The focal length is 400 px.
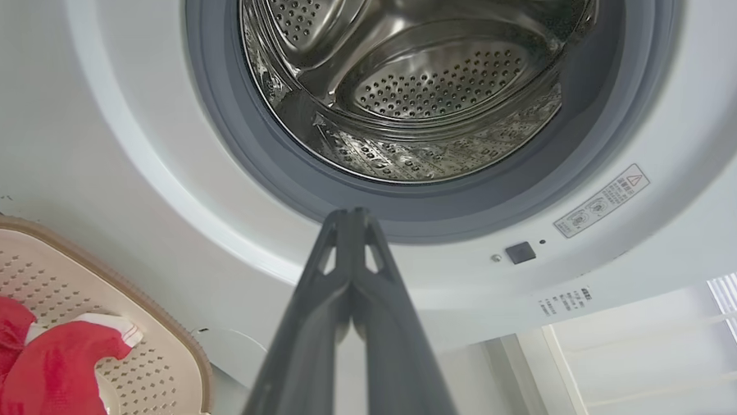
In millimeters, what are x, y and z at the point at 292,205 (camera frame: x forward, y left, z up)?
(393, 75, 2)

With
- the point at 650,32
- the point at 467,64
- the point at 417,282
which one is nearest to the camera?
the point at 650,32

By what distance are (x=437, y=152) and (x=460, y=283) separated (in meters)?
0.337

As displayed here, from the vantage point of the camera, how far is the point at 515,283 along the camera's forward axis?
1.354 feet

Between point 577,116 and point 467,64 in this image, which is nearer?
point 577,116

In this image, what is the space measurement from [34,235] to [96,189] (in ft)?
0.213

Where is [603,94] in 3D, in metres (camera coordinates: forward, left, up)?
(0.302, -0.176, 0.084)

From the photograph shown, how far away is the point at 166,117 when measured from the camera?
350 mm

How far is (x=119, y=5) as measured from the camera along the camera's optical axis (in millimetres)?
291

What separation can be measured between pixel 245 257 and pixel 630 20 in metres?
0.383

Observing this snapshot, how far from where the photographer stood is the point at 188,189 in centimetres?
39.4

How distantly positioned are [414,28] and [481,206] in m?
0.402

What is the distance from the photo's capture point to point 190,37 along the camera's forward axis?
302 mm

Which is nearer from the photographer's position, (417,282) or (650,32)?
(650,32)

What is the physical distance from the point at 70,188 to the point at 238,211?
168 millimetres

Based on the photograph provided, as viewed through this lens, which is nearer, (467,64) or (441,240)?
(441,240)

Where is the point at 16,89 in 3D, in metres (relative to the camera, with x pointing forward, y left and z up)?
(0.326, 0.301, 0.100)

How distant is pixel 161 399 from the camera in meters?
0.448

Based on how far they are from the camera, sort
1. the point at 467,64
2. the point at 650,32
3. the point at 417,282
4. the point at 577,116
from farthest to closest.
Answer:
the point at 467,64
the point at 417,282
the point at 577,116
the point at 650,32

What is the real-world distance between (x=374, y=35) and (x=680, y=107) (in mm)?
484

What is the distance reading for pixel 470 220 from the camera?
0.381m

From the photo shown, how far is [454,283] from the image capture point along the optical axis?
0.432 metres

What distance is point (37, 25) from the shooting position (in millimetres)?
288
